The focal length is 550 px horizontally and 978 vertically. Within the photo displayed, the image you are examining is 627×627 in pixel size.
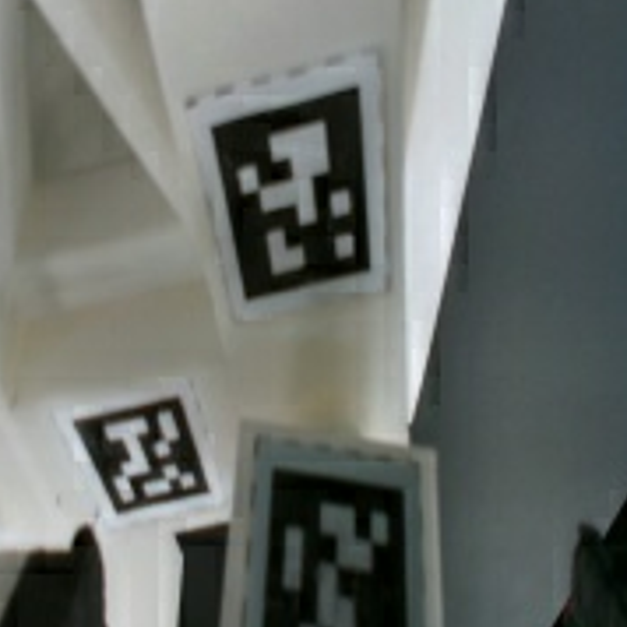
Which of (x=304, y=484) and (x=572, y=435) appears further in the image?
(x=572, y=435)

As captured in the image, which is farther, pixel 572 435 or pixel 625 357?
pixel 572 435

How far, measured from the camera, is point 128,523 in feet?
0.40

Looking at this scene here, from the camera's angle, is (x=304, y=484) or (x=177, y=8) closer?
(x=177, y=8)

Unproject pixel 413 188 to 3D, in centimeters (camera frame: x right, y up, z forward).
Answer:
(3.2, 2.2, 17.5)

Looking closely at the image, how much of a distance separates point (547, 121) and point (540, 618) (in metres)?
0.29

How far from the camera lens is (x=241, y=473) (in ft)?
0.29

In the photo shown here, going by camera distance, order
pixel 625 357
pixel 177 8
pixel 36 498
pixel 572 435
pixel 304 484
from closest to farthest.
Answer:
pixel 177 8
pixel 304 484
pixel 36 498
pixel 625 357
pixel 572 435

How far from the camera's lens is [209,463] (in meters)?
0.11

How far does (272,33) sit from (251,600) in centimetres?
4.6

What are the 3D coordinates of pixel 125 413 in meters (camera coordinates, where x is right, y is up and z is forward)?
(-0.035, -0.011, 0.104)

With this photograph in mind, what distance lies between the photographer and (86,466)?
110 millimetres

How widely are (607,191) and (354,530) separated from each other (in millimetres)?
180

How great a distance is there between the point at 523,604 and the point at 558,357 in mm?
176

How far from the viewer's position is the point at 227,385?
10.2cm

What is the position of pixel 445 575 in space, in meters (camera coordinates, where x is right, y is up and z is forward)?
(0.089, -0.100, 0.381)

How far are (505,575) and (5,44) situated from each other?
372 mm

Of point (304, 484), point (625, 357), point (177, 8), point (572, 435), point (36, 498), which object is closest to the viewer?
point (177, 8)

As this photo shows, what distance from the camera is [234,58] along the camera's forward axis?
0.07 m

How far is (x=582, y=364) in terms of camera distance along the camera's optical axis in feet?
0.91

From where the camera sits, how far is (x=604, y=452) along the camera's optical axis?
12.49 inches

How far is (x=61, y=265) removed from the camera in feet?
0.32

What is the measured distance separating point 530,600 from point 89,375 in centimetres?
38.2
